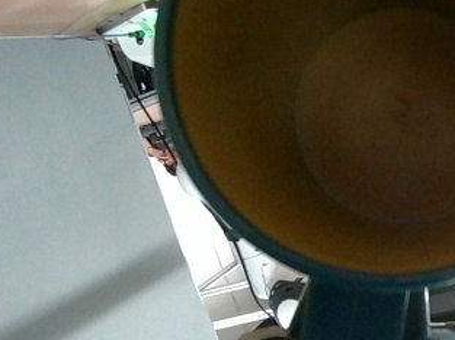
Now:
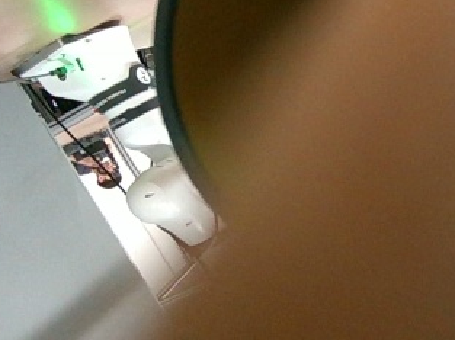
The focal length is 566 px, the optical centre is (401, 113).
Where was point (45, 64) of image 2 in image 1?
[126, 26]
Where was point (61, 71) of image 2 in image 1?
[139, 35]
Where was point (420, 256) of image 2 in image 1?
out of view
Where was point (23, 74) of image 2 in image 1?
[106, 33]
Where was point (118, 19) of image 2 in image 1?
out of view
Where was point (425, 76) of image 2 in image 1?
out of view
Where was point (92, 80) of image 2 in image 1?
hidden
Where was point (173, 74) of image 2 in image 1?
moved
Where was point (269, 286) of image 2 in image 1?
out of view
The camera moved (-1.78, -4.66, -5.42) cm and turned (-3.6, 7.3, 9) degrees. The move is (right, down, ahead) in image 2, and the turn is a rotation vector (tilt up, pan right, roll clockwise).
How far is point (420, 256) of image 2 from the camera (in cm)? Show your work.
In image 1: out of view, so can't triangulate
Estimated depth: about 6.6 cm
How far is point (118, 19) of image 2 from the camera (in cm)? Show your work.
In image 1: out of view, so can't triangulate
Estimated depth: about 109.7 cm
